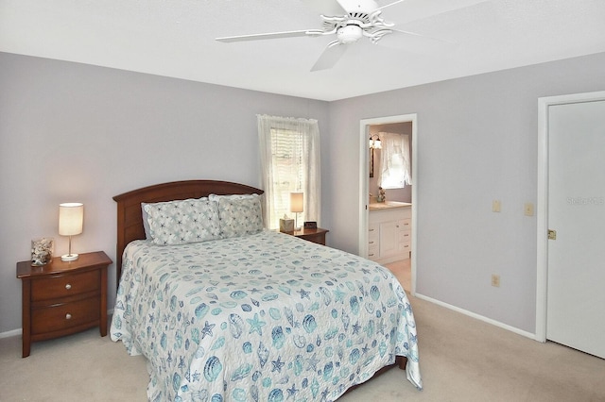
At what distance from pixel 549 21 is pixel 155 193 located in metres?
3.46

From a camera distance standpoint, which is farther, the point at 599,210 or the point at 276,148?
the point at 276,148

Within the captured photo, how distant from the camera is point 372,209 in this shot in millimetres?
5086

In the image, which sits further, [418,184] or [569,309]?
[418,184]

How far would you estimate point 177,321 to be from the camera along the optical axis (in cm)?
208

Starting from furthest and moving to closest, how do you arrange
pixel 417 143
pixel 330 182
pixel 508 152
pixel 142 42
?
pixel 330 182, pixel 417 143, pixel 508 152, pixel 142 42

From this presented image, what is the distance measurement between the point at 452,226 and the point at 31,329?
12.6ft

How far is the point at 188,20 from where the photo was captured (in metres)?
2.23

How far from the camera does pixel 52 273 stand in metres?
2.82

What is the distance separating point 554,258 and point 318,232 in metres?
2.40

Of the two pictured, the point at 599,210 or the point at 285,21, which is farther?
the point at 599,210

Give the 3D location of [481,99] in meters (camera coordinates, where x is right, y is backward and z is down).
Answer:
(1.70, -3.48, -0.96)

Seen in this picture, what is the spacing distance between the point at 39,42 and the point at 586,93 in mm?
4155

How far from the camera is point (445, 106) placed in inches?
148

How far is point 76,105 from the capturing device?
327 centimetres

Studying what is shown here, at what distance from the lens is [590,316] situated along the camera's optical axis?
289cm

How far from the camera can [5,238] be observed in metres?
3.03

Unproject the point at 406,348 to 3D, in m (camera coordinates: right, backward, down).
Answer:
(0.72, -2.53, 1.02)

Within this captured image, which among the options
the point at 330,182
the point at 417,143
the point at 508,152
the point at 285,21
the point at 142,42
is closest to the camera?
the point at 285,21

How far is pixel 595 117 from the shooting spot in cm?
280

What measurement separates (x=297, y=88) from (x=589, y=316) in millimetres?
3480

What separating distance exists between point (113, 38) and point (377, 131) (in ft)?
13.7

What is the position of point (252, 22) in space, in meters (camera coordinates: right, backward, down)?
(-0.30, -2.23, -1.09)
